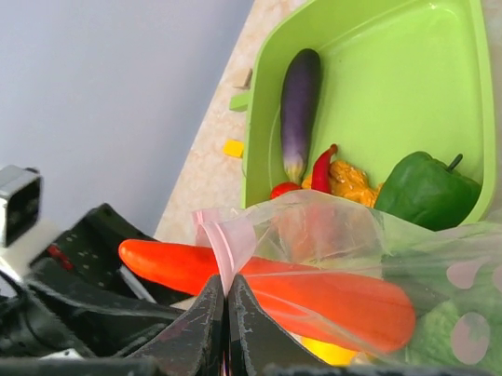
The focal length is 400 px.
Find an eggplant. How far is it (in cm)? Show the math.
Location: (303, 76)
Opposite edges: (286, 173), (308, 48)
Apparent size = √((308 − 286)² + (173 − 48)²) = 127 px
Real size ≈ 17.9 cm
Depth = focal length × real size ÷ apparent size = 400 × 17.9 ÷ 127 = 56.4 cm
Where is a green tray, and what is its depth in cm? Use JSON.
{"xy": [407, 92], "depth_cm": 47.2}
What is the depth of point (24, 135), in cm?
64.0
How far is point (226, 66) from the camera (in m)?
0.805
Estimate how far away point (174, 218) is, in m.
0.742
